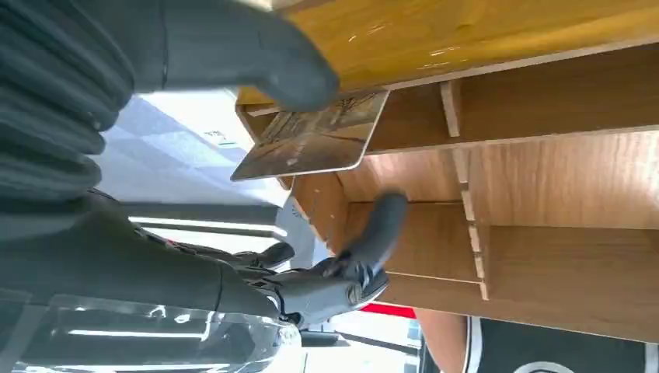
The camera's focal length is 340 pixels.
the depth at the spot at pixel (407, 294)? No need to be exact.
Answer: 24cm
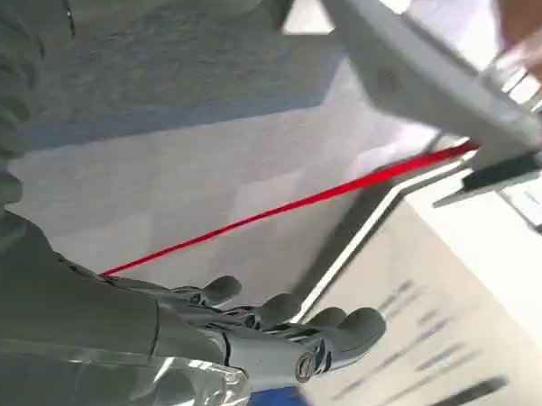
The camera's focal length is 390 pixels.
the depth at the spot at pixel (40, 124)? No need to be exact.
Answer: 131cm
